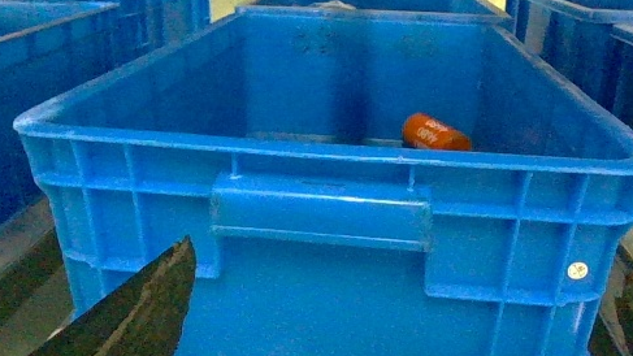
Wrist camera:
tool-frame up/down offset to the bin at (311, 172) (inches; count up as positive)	-2.6
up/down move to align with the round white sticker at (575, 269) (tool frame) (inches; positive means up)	-4.6
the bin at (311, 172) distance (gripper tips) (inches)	5.8
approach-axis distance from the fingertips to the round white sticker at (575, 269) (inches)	4.8
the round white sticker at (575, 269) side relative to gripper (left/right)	right
